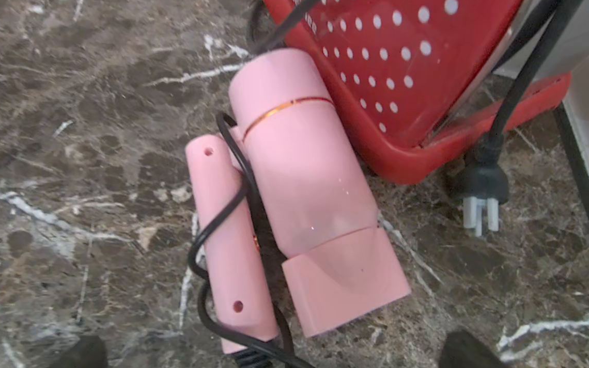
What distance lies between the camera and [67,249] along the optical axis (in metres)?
0.231

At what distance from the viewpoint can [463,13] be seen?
0.480ft

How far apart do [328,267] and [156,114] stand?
0.178 metres

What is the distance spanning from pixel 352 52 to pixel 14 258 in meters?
0.258

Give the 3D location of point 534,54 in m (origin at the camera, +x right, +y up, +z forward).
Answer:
(0.110, 0.056, 0.162)

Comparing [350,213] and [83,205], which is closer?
[350,213]

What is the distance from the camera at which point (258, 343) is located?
0.602 feet

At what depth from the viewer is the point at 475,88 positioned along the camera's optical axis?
0.594 ft

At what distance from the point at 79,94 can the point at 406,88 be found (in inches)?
9.93

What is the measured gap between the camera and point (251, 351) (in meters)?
0.196

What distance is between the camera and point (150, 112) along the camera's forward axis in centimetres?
27.1

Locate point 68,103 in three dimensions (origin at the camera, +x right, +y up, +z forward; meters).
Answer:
(-0.184, 0.061, 0.267)

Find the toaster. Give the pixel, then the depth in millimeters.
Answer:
[398,8], 169 millimeters

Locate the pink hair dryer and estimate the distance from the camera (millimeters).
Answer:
(295, 170), 206 millimeters

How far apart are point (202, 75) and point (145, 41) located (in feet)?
0.208

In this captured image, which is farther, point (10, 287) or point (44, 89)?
point (44, 89)

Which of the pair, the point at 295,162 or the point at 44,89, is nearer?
the point at 295,162

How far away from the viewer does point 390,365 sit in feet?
0.749

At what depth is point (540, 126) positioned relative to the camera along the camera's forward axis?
0.299 m
